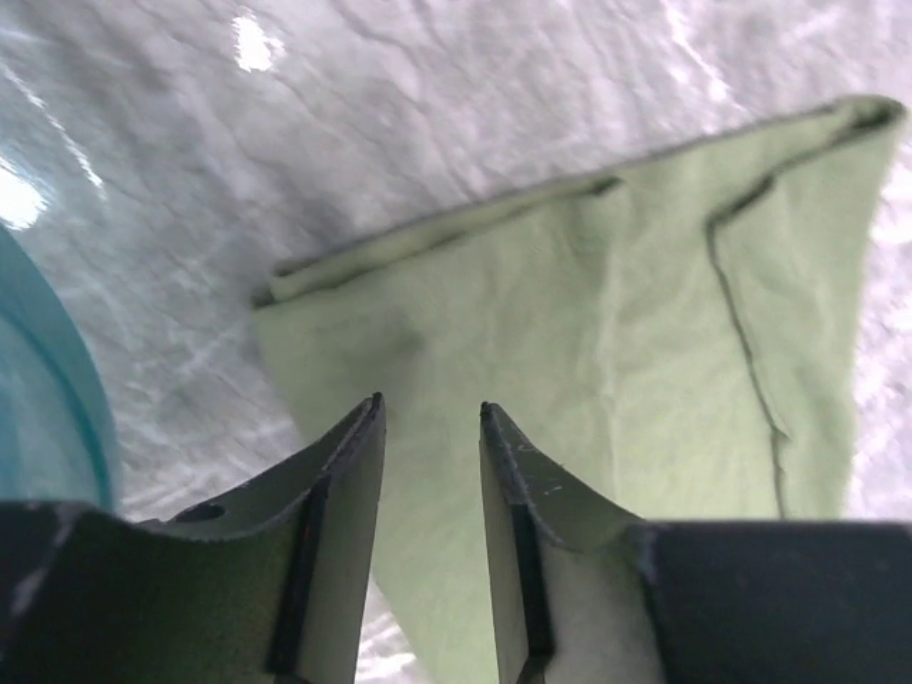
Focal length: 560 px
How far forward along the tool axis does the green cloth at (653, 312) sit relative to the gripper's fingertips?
About 8.9cm
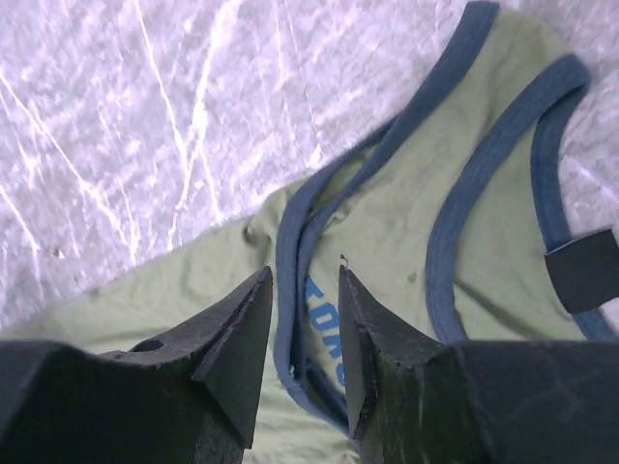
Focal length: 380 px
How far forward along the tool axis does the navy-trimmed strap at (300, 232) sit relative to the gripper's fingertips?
About 9.4cm
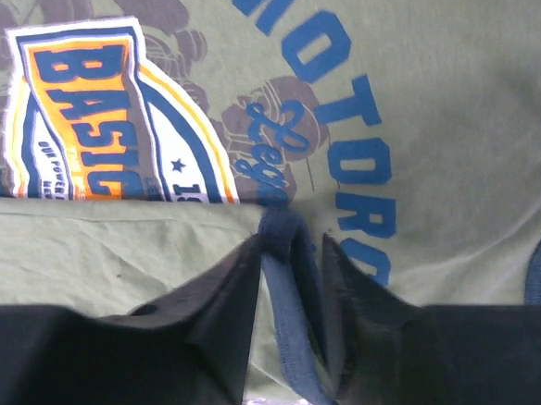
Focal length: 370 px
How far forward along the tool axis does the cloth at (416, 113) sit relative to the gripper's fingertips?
About 3.6cm
